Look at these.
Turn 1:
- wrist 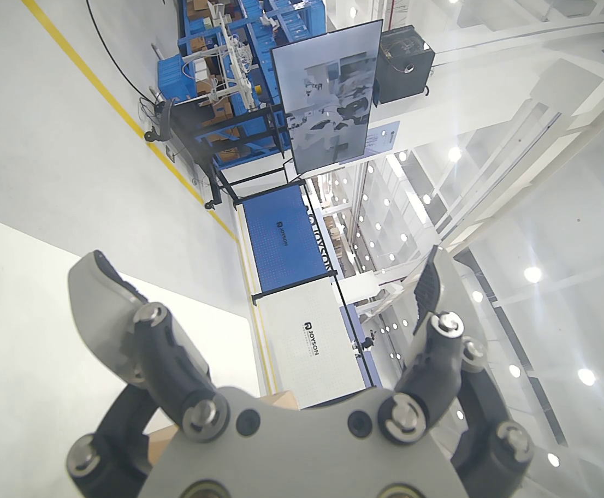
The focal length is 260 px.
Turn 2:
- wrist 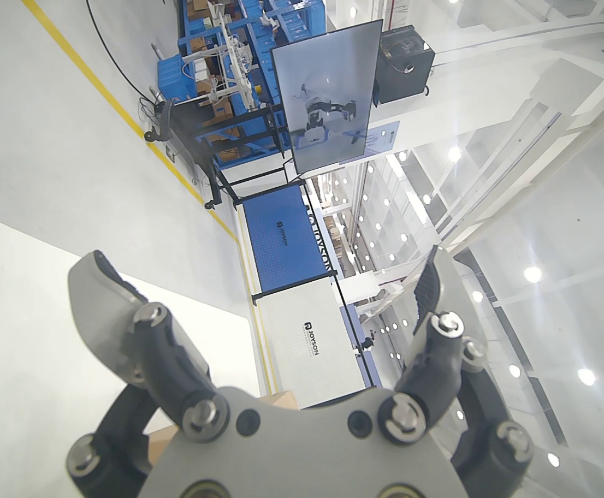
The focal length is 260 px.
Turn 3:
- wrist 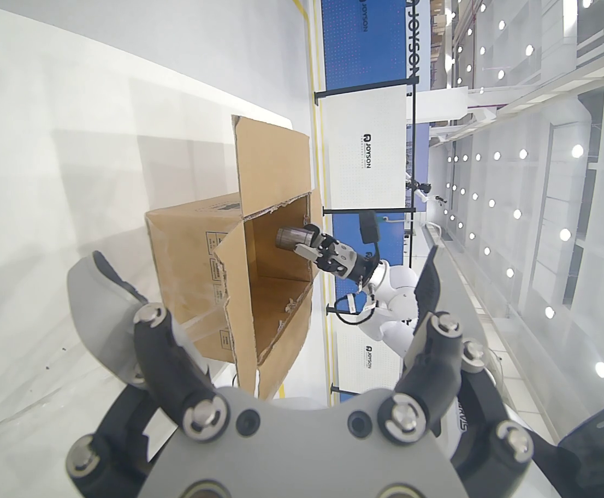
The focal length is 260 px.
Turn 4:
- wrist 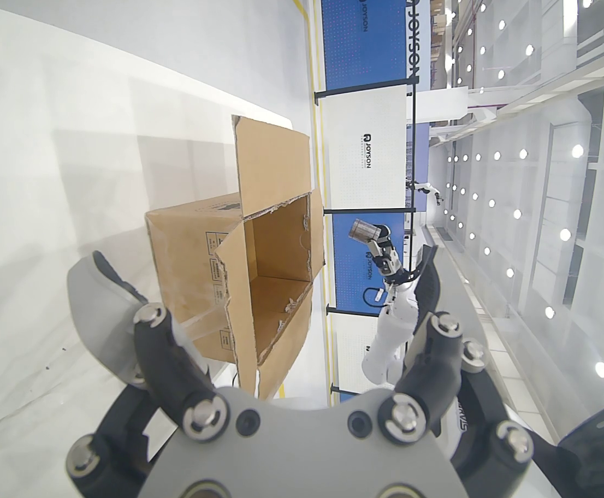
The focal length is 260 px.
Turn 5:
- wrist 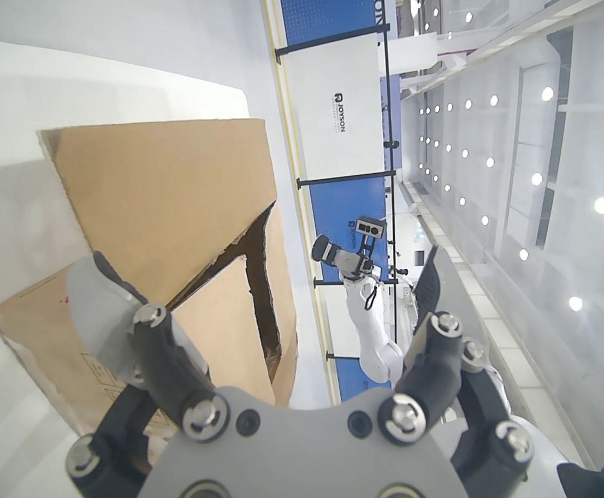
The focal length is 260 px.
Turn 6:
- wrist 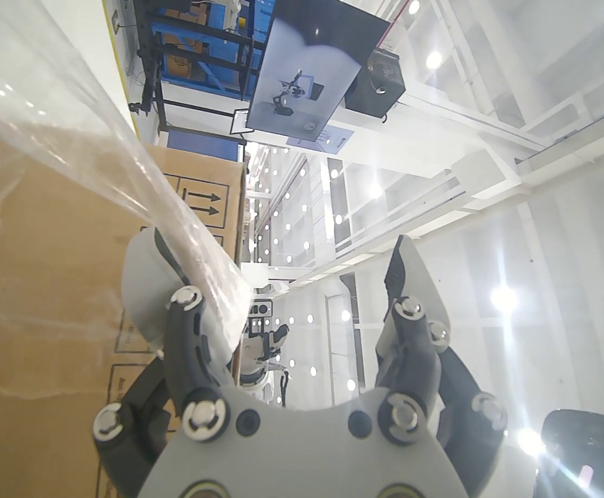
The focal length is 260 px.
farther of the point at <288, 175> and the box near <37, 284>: point at <288, 175>
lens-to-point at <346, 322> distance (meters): 5.8
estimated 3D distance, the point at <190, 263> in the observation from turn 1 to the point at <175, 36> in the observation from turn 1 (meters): 3.4
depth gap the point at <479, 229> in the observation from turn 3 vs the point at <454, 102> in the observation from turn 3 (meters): 2.3
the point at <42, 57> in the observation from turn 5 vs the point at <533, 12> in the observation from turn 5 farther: point at <533, 12> in the observation from turn 5
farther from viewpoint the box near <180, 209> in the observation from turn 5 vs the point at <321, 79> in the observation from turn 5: point at <321, 79> in the observation from turn 5
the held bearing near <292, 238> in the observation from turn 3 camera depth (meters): 0.5
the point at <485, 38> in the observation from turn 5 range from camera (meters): 3.9
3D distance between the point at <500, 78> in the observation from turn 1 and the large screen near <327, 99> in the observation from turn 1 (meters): 2.6
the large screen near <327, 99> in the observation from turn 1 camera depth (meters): 2.3
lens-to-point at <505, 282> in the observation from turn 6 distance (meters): 3.9
